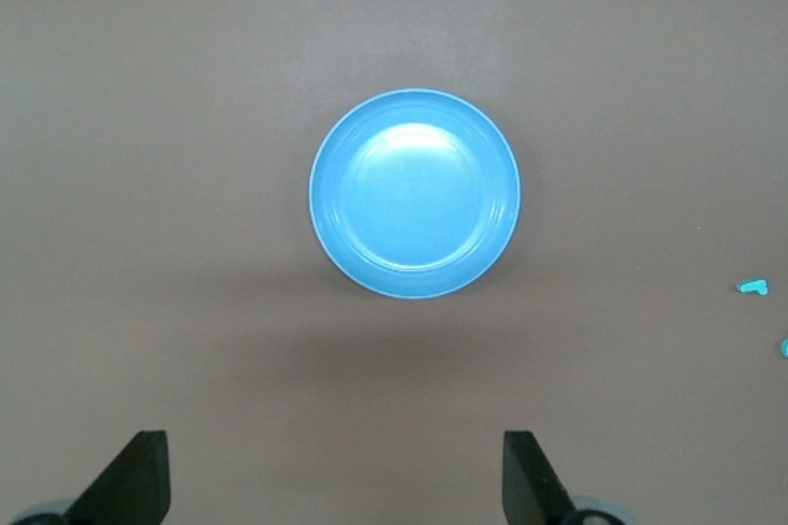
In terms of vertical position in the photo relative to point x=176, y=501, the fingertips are further up.
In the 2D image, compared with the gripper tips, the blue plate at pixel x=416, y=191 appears higher.
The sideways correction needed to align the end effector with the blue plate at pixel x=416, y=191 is 5.1 centimeters to the right.
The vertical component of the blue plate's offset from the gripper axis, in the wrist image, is 6.3 centimeters up.
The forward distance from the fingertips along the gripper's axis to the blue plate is 39.4 centimeters.
